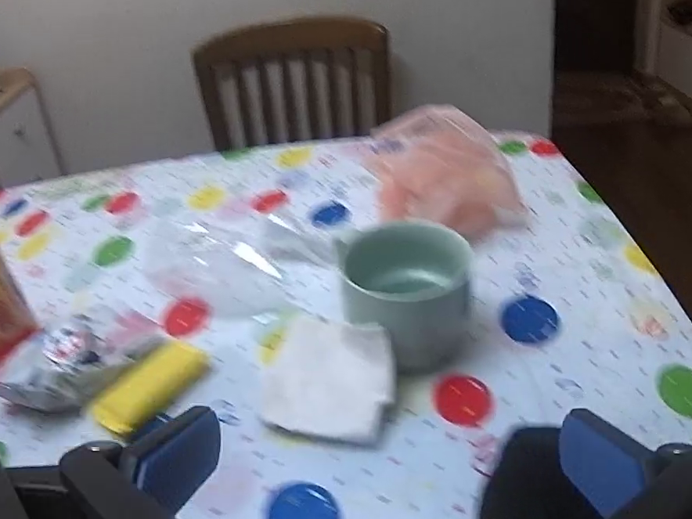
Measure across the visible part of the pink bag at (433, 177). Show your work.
Actual size ~ 11.2 cm
Edge pixels: (379, 195), (503, 155)
Size in the image = sqrt((503 - 379)**2 + (195 - 155)**2) = 130 px
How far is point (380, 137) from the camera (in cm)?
53.9
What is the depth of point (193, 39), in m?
1.188
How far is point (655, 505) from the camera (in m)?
0.077
